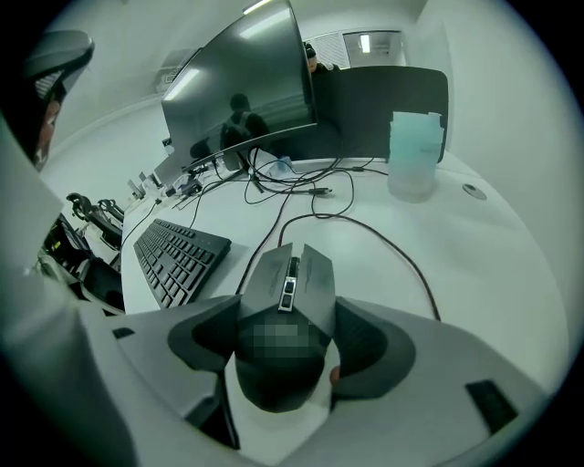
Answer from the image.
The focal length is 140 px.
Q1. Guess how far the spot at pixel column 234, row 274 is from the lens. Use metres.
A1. Depth: 0.167 metres.

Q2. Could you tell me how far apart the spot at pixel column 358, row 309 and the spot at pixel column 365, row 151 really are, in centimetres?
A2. Looks like 39.8 centimetres.

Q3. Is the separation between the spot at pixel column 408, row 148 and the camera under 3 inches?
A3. No

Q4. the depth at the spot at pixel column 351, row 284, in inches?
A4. Looks like 4.9 inches.

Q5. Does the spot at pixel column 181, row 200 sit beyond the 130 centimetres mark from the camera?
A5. No

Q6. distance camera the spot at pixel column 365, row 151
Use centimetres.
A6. Depth: 32.1 centimetres.

